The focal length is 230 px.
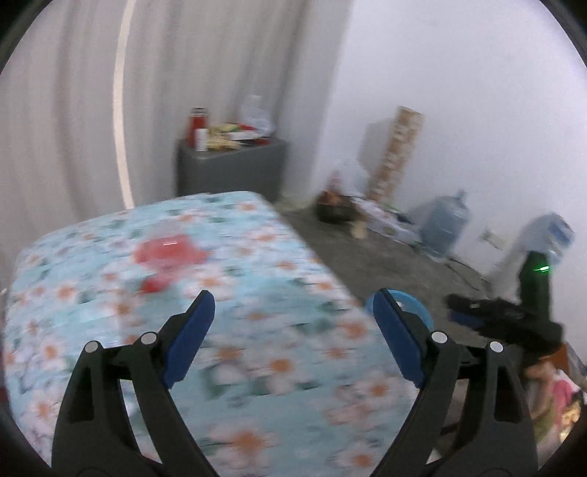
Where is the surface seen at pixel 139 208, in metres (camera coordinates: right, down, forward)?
(-0.333, -0.054, 0.396)

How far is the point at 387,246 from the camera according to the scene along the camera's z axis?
1.29 m

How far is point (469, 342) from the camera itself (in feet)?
2.58

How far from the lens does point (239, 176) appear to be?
105.5 centimetres

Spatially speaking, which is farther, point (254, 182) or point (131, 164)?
point (254, 182)

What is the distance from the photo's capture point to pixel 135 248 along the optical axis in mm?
312

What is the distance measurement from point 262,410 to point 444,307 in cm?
115.6

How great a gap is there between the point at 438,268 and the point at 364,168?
924 millimetres

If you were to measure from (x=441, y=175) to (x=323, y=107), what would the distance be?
0.90 metres

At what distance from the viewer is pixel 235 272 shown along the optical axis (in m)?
0.33

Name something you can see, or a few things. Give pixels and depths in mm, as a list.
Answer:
- grey cabinet [231, 169]: 988 mm
- red flask [196, 125]: 889 mm
- table [257, 330]: 259 mm

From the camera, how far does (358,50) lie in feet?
3.07

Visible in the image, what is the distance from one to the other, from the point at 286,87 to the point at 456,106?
1132 mm

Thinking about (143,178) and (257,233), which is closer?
(257,233)

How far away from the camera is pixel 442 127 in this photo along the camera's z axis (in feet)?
3.72

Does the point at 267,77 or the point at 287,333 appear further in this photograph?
the point at 267,77

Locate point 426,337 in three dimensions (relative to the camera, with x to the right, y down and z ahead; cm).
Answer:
(4.9, 3.9, 6.7)

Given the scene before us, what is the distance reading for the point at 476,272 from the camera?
1261 mm
